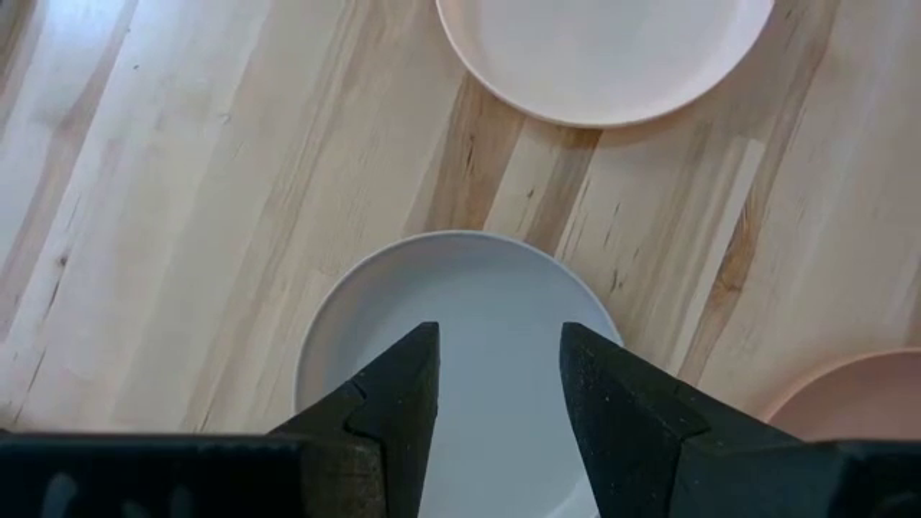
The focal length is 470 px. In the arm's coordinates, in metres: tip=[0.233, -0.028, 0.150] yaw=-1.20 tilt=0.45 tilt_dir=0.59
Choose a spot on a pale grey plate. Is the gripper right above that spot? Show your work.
Pale grey plate: pixel (461, 324)
Spot straight below the gripper: (511, 319)
Offset right in the image ≈ -0.029 m
Offset up in the image ≈ -0.003 m
Image right, in the arm's axes = (cos(yaw), sin(yaw)) = (cos(-1.20), sin(-1.20)) = (0.362, -0.932)
Image up, in the arm's axes = (-sin(yaw), cos(yaw)) = (0.932, 0.362)
Move = offset right × image right + offset up × image up = -0.029 × (0.362, -0.932) + (-0.003) × (0.932, 0.362) = (-0.013, 0.026) m
Goal = tip + move = (0.233, -0.028) + (-0.013, 0.026) = (0.220, -0.002) m
Length of the move = √((-0.013)² + 0.026²) = 0.029 m
Lined up (within 0.02 m)? 0.029 ≥ 0.02, so no
